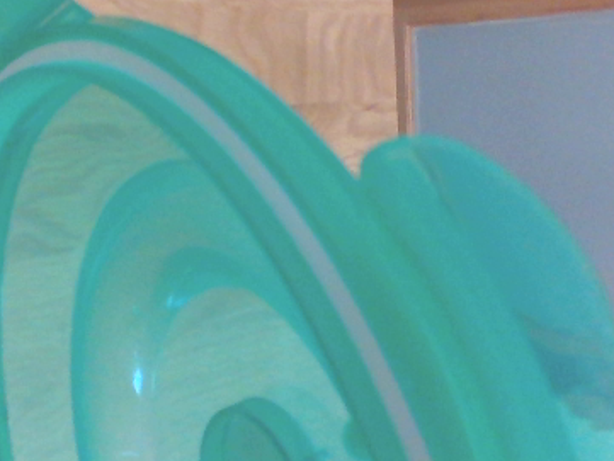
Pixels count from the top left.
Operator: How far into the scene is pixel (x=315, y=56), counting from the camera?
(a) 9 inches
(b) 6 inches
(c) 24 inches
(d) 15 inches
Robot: (c)
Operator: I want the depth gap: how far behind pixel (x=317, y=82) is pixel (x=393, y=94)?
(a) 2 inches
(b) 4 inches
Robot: (b)
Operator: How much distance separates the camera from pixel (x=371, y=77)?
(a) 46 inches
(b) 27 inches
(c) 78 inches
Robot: (b)
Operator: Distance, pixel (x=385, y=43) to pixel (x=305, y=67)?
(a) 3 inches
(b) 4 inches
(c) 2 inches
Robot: (b)
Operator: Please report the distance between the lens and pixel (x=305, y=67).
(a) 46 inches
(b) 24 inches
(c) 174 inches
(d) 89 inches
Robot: (b)
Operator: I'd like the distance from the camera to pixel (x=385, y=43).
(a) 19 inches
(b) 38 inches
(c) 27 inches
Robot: (c)
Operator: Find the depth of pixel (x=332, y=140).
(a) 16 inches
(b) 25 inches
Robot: (b)
